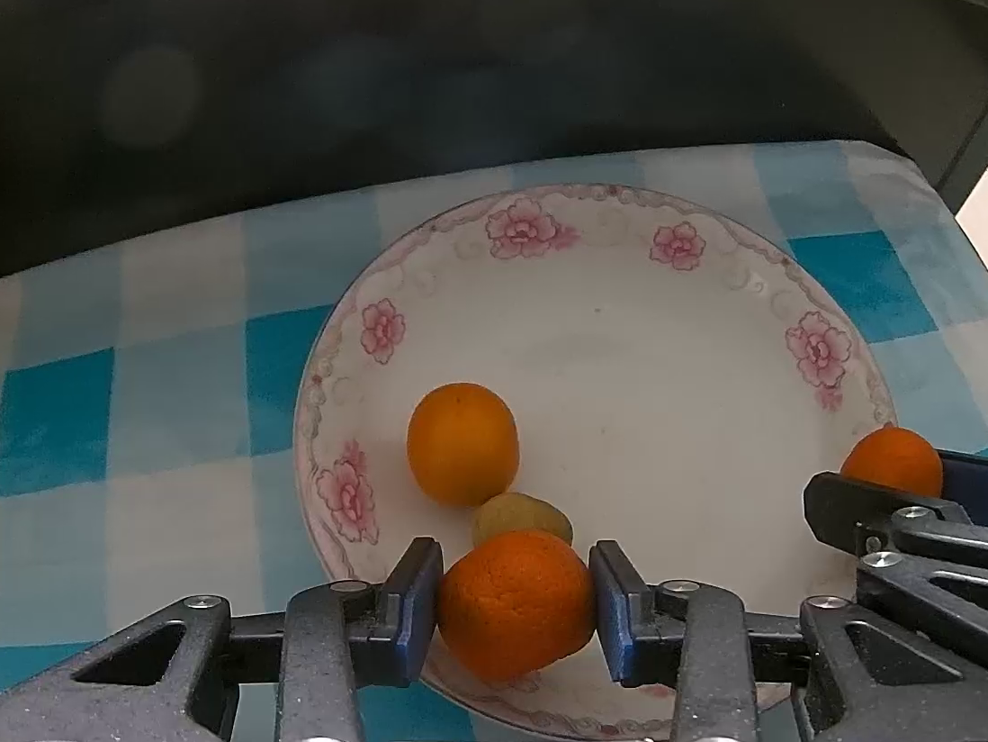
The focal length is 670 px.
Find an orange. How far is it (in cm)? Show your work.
Pixel: (516, 603)
Edge pixels: (443, 639), (587, 569)
Apparent span = √((587 - 443)² + (639 - 569)²) = 160 px
True span ≈ 3.3 cm
Distance from the camera = focal length × true span / apparent span = 670 × 3.3 / 160 = 13.8 cm
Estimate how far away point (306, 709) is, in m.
0.070
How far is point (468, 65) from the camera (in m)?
0.222
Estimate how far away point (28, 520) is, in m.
0.191
